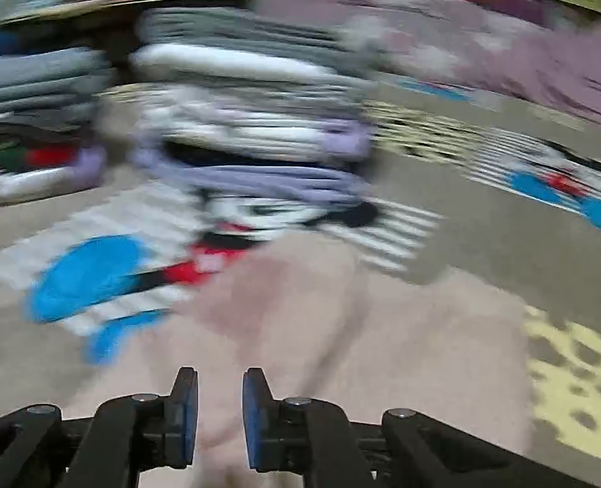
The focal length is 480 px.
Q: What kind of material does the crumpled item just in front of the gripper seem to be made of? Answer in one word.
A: Fabric
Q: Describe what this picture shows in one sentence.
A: A black two-fingered gripper reaches toward a crumpled pale pink cloth on a surface with a cartoon-style print, with stacks of folded clothes behind it.
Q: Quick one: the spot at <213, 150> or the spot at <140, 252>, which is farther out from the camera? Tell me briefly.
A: It's the spot at <213, 150>.
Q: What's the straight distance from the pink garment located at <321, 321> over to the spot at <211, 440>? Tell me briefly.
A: About 0.124 meters.
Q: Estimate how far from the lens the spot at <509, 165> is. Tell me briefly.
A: About 0.647 meters from the camera.
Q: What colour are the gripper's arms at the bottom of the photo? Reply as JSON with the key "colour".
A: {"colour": "black"}
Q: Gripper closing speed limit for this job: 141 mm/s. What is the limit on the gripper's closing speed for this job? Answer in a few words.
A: 141 mm/s
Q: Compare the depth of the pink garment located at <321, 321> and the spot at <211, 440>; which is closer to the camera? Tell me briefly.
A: The closer one is the spot at <211, 440>.
